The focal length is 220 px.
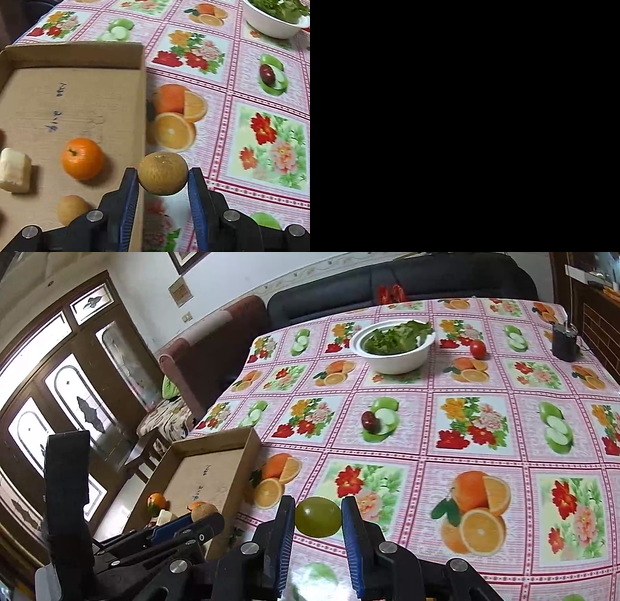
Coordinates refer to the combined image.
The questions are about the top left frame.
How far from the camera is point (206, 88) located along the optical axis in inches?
10.31

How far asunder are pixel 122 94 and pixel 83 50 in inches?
3.10

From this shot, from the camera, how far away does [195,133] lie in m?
0.224

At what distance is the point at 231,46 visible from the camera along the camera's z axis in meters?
0.308

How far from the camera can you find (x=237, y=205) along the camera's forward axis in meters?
0.181

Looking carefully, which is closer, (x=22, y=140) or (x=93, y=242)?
(x=93, y=242)

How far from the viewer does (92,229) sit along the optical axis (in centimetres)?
7.4

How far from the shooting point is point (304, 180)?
0.625 feet

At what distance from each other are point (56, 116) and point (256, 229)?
218 mm

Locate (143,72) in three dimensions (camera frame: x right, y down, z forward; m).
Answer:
(-0.012, -0.055, 0.223)

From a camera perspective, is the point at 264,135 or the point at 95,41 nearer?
the point at 264,135

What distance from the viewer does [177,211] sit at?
179 millimetres

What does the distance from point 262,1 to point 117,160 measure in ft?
1.177

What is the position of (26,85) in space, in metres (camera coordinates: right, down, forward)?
(-0.170, -0.051, 0.250)

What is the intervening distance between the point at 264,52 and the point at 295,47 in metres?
0.086

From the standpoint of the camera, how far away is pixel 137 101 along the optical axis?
24.2 cm

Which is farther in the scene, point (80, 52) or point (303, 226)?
point (80, 52)

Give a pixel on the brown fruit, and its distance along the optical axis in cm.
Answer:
(162, 173), 11.5 cm

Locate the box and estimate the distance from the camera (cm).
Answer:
(74, 112), 22.8 cm
